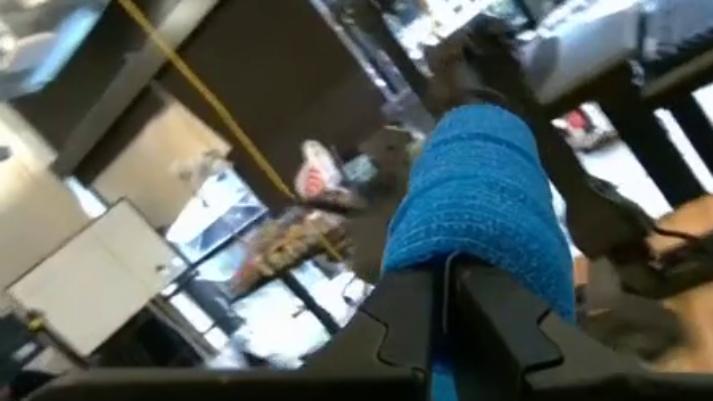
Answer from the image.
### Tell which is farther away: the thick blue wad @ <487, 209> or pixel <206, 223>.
Pixel <206, 223>

